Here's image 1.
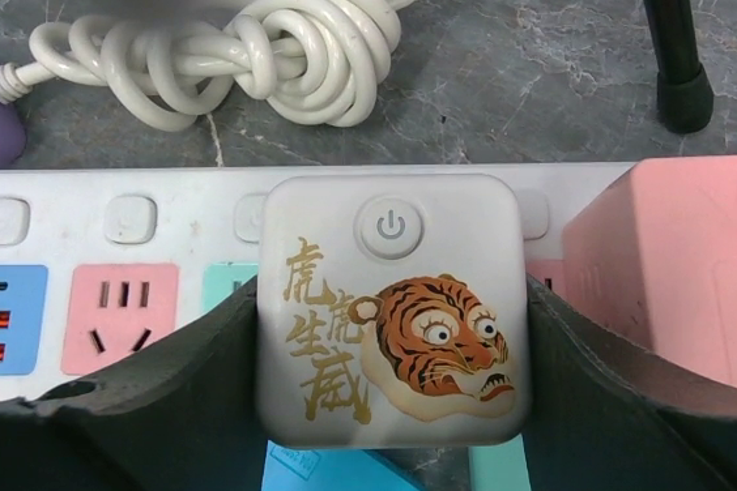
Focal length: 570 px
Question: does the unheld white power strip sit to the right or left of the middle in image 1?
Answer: Left.

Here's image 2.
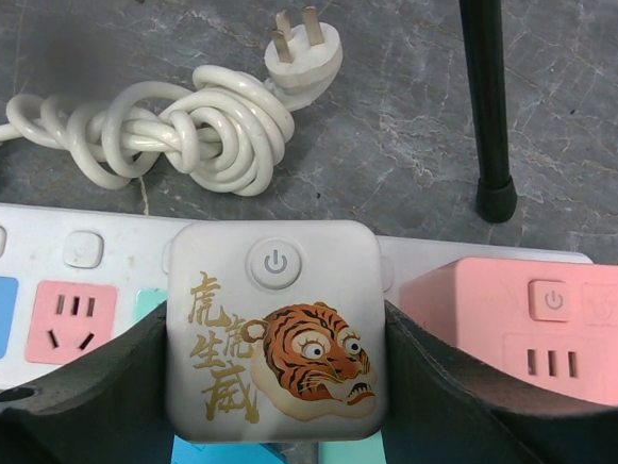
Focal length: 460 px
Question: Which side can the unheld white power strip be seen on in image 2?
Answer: Left.

